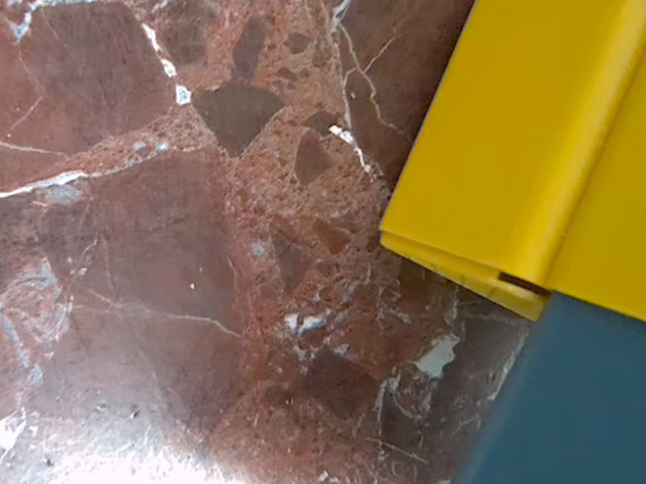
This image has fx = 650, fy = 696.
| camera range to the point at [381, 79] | 25 cm |
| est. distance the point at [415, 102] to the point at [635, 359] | 12 cm |
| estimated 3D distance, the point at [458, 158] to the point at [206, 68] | 9 cm |
